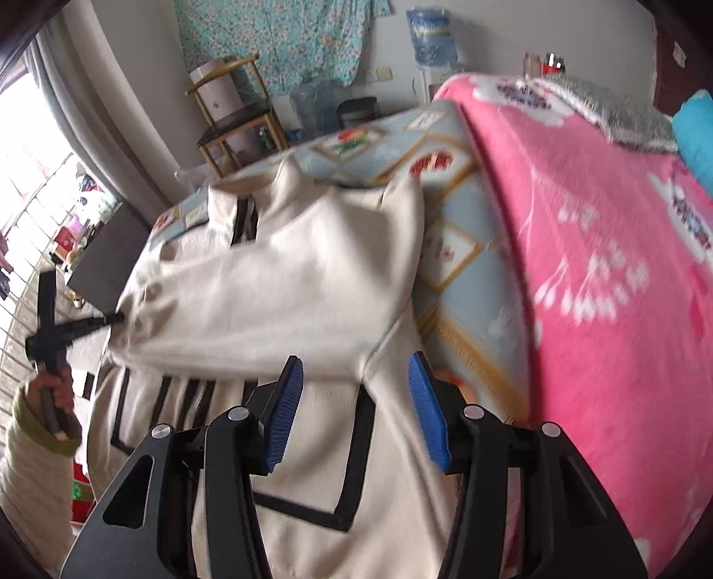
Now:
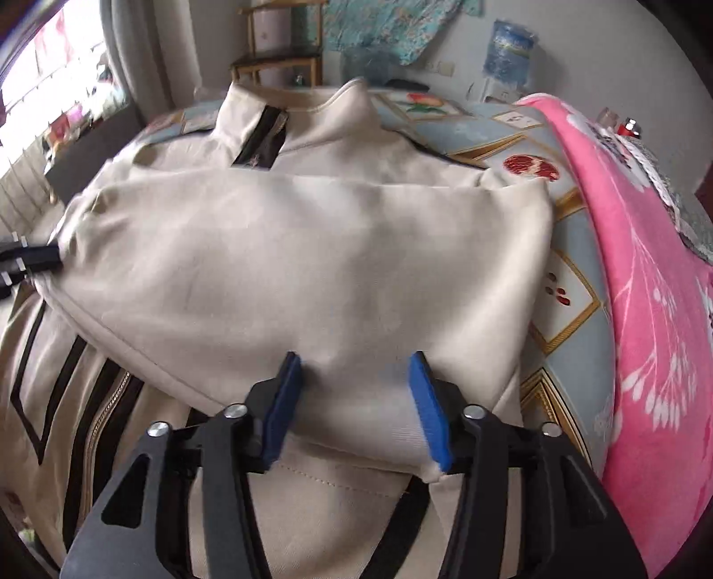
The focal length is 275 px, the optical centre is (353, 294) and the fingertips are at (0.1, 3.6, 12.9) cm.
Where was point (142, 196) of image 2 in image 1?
[179, 282]
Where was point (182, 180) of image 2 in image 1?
[203, 265]
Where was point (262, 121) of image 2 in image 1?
[239, 210]
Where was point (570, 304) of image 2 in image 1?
[454, 255]
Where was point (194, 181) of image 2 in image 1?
[211, 263]
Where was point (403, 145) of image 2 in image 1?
[331, 192]
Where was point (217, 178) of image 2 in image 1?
[225, 257]
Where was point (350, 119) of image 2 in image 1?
[290, 188]
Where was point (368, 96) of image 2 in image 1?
[298, 164]
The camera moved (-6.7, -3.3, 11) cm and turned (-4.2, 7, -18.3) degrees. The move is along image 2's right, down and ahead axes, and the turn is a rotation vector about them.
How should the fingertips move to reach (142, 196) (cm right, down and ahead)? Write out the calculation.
Match in image 1: (179, 282)
Lens distortion: too large to triangulate
Estimated depth ≈ 19.1 cm
Right of the camera ≈ -20.0 cm
Down from the camera ≈ -9.3 cm
From the fingertips = (right, down, depth) - fingertips = (-20.0, -9.3, 19.1) - (0.1, 3.6, 12.9) = (-20.1, -12.9, 6.2) cm
Between the fingers? no
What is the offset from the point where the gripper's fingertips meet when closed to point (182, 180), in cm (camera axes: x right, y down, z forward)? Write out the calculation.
Match in image 1: (203, 265)
Lens distortion: too large to triangulate
Estimated depth ≈ 18.8 cm
Right of the camera ≈ -14.8 cm
Down from the camera ≈ -9.8 cm
From the fingertips = (right, down, depth) - fingertips = (-14.8, -9.8, 18.8) - (0.1, 3.6, 12.9) = (-14.9, -13.4, 5.9) cm
Between the fingers? no
